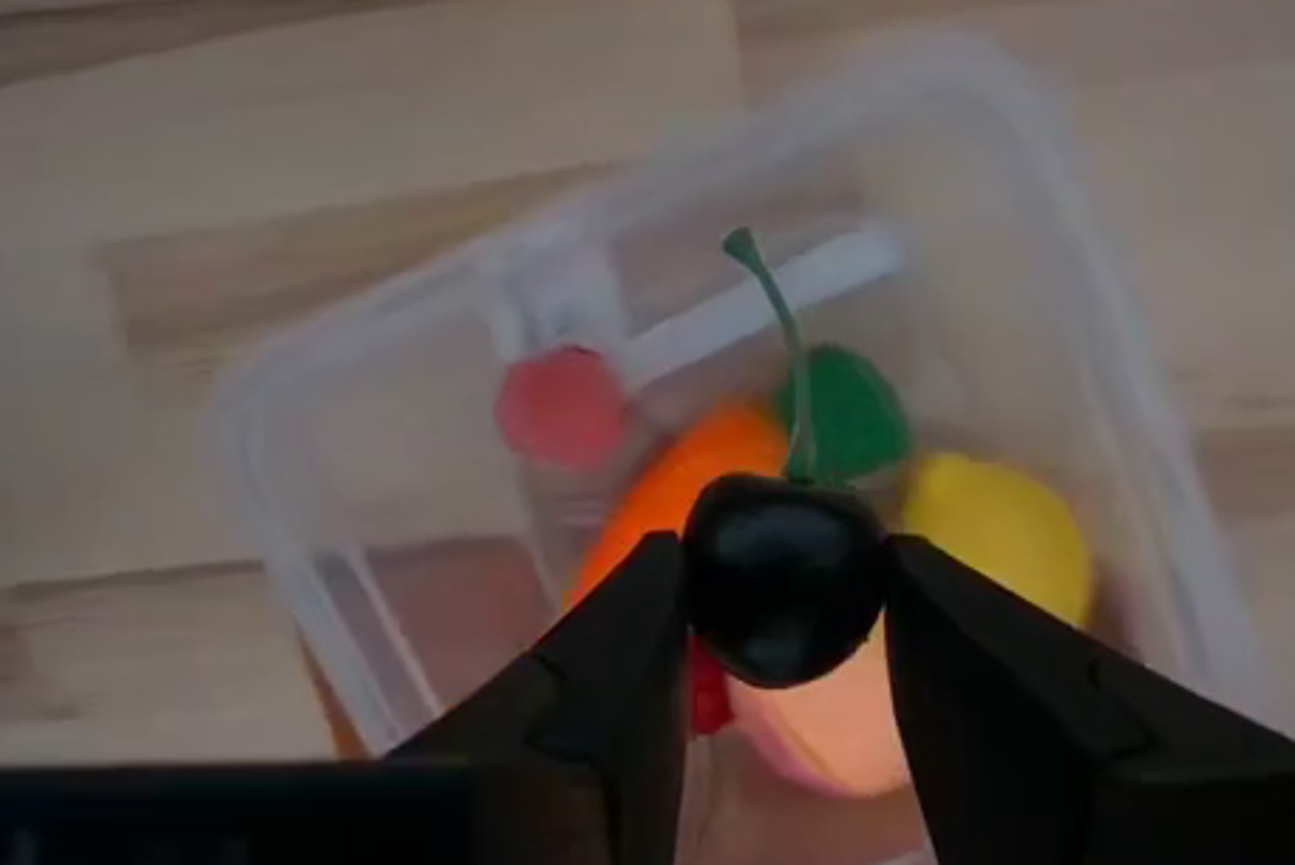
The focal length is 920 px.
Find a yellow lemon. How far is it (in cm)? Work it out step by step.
Pixel: (996, 520)
Edges: (915, 473), (1092, 574)
Span in the image = sqrt((1092 - 915)**2 + (574 - 473)**2) = 204 px
Actual span ~ 4.8 cm
Depth = focal length * actual span / span in the image = 920 * 4.8 / 204 = 21.6 cm
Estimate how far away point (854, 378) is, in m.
0.202
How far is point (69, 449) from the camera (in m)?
0.257
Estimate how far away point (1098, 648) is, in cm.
7.5
